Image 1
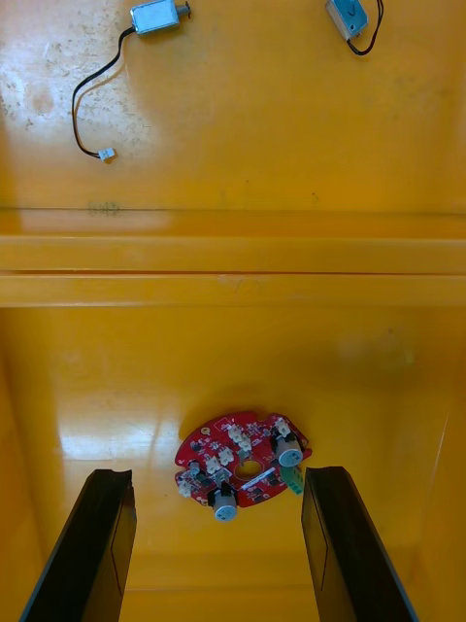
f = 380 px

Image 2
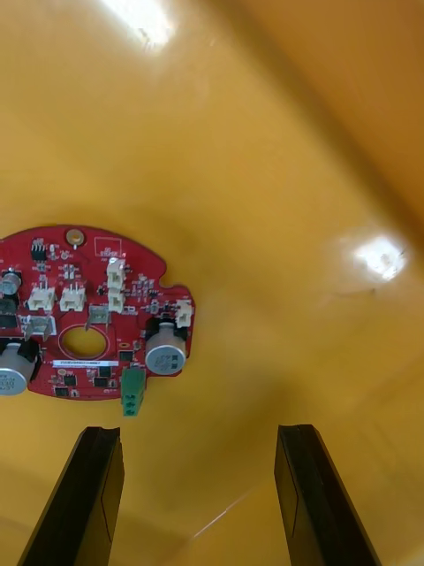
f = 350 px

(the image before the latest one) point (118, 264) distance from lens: 160 mm
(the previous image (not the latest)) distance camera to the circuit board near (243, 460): 257 mm
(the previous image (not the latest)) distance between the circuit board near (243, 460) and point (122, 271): 163 mm
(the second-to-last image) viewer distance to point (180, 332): 238 mm
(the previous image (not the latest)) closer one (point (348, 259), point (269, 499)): point (348, 259)
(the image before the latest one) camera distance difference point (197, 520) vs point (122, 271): 128 mm
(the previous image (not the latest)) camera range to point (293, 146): 207 mm
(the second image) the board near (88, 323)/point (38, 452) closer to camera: the board near (88, 323)
